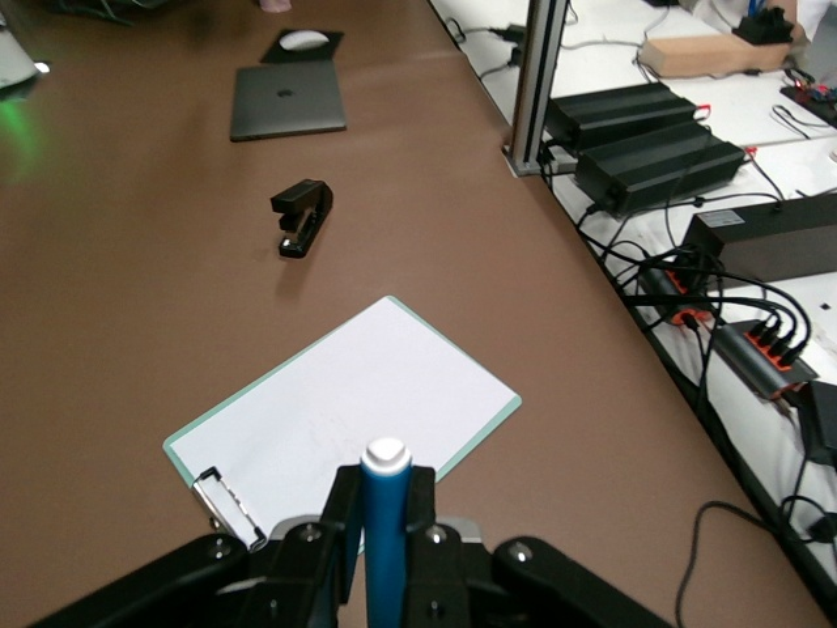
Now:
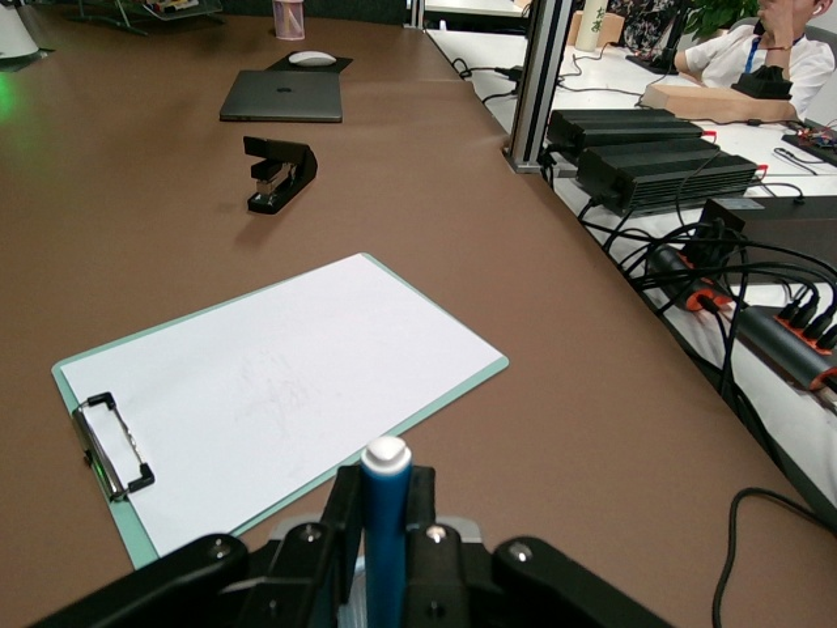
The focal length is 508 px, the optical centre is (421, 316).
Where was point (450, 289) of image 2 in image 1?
[467, 328]
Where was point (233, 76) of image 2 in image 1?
[231, 77]
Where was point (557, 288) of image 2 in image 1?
[560, 315]
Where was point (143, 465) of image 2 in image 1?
[256, 528]
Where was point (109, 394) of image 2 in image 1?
[214, 468]
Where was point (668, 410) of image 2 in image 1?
[652, 434]
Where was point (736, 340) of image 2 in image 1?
[713, 352]
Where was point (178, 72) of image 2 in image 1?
[176, 77]
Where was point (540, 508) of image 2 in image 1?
[551, 533]
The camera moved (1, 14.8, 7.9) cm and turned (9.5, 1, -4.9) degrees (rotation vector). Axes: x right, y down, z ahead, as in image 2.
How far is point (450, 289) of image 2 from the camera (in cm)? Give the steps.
Match in image 1: (467, 328)
Lens distortion: small
Without the rotation = (467, 328) rotated by (-9.5, -1, 4.9) degrees = (454, 417)
Disparity in y = 417 - 289 = 128 px
Pixels from centre = 417 - 316 = 101 px
Depth = (focal length * move down - pixels from centre * move ahead) / disparity = (508 * 14.8 - 101 * 7.9) / 128 = (7518.4 - 797.9) / 128 = 6720.5 / 128 = 52.5 cm
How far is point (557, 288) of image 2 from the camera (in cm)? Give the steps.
Match in image 1: (560, 315)
Lens distortion: small
Without the rotation = (560, 315) rotated by (-9.5, -1, 4.9) degrees = (549, 411)
Disparity in y = 411 - 288 = 123 px
Pixels from centre = 411 - 316 = 95 px
Depth = (focal length * move down - pixels from centre * move ahead) / disparity = (508 * 14.8 - 95 * 7.9) / 123 = (7518.4 - 750.5) / 123 = 6767.9 / 123 = 55.0 cm
